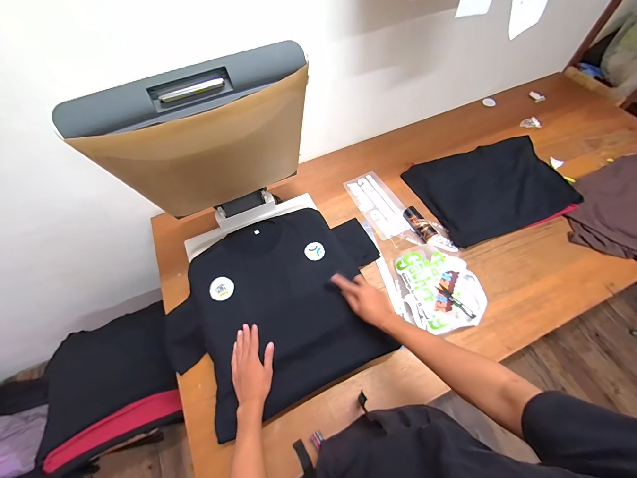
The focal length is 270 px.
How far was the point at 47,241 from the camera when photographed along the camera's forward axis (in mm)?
1430

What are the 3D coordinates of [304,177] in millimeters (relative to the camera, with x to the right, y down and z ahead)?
(-56, -240, 1063)

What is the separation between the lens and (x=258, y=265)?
0.762 m

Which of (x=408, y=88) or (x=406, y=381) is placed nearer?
(x=406, y=381)

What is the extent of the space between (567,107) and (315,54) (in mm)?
1133

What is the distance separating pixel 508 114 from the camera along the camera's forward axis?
3.933 ft

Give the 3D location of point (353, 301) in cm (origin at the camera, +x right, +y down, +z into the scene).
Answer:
(8.5, 15.1, 65.8)

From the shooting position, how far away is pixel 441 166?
3.409 feet

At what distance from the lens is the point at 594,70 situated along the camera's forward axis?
127.2 cm

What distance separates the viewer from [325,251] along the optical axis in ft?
2.571

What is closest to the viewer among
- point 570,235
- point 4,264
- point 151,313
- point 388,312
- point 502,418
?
point 502,418

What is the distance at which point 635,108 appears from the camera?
115.6cm

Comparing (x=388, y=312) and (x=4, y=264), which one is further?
(x=4, y=264)

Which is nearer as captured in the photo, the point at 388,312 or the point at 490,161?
the point at 388,312

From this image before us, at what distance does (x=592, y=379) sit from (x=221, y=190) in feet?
6.473

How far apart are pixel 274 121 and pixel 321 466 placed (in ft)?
2.296

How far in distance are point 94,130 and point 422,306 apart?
2.651 ft

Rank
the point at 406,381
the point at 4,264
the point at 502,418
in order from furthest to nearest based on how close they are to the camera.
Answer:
1. the point at 4,264
2. the point at 406,381
3. the point at 502,418

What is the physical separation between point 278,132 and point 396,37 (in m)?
0.506

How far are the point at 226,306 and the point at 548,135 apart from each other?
1.419m

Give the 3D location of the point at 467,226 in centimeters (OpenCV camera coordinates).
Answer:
(49.1, -4.0, 90.4)

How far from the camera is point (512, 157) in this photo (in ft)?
3.342

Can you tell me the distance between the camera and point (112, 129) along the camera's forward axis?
17.19 inches
